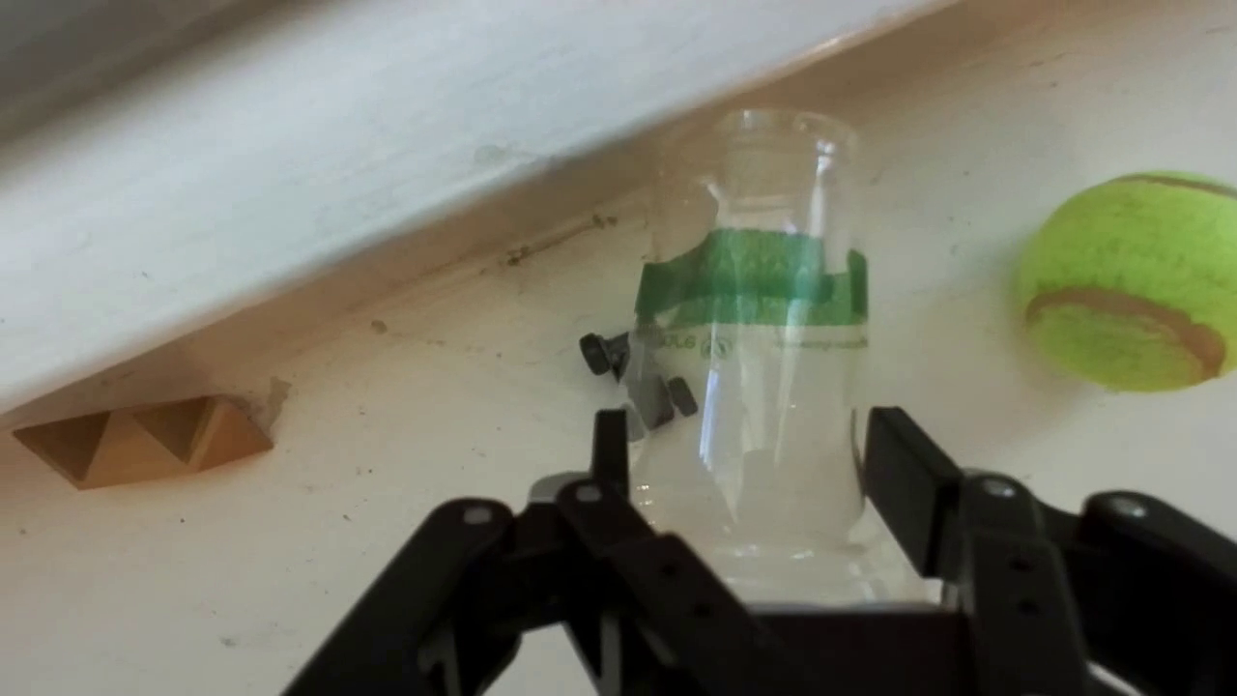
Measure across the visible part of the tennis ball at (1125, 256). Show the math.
Actual size: about 5.9 cm
Edge pixels: (1125, 176), (1125, 391)
Apparent size = 391 - 176 = 215 px
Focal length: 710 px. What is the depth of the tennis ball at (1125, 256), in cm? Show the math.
Distance from the camera = focal length * actual size / apparent size = 710 * 5.9 / 215 = 19.5 cm
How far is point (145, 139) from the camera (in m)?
0.152
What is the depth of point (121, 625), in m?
0.242
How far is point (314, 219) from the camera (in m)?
0.155
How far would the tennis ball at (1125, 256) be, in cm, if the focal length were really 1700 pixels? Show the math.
Distance from the camera = focal length * actual size / apparent size = 1700 * 5.9 / 215 = 46.7 cm
